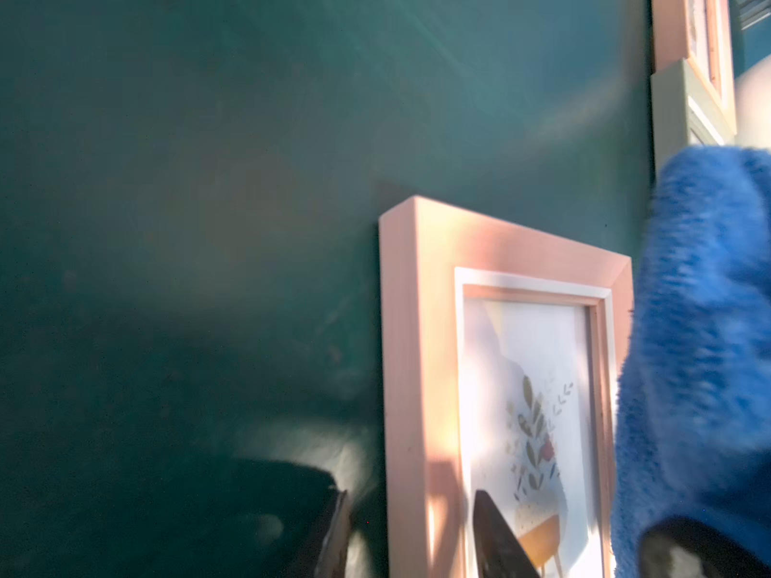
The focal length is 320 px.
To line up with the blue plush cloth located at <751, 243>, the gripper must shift right.
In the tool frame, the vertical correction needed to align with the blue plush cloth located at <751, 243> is 6.6 centimeters up.
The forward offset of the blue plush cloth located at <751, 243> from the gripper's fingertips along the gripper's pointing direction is 0.6 centimeters.
